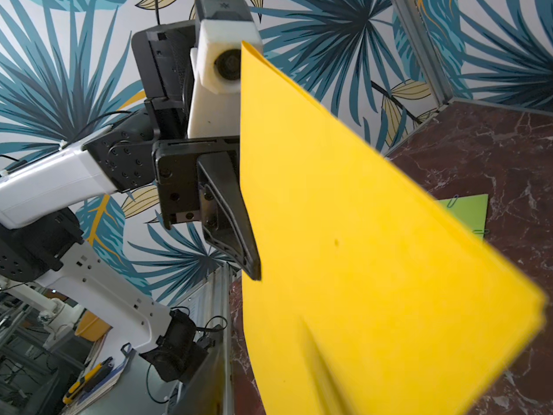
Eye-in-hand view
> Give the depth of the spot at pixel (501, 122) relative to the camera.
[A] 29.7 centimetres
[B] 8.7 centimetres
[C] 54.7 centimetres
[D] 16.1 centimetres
[C] 54.7 centimetres
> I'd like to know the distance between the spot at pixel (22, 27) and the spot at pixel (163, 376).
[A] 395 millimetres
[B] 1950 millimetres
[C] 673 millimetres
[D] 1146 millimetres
[C] 673 millimetres
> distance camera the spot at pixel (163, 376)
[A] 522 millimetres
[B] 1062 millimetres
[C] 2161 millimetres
[A] 522 millimetres
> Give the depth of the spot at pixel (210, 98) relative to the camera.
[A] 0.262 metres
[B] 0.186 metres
[B] 0.186 metres
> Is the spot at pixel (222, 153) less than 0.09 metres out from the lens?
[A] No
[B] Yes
[A] No
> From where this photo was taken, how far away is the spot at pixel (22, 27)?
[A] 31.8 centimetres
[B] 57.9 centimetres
[B] 57.9 centimetres
